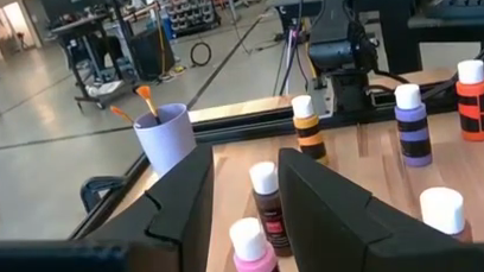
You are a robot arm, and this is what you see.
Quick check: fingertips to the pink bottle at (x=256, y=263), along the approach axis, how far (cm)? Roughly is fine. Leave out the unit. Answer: 14
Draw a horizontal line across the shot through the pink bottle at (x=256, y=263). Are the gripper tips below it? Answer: no
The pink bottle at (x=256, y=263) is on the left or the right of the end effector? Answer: right
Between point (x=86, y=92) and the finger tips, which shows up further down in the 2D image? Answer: the finger tips
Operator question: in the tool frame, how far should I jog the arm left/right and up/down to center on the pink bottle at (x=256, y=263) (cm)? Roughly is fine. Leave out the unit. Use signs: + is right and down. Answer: (3, 17)
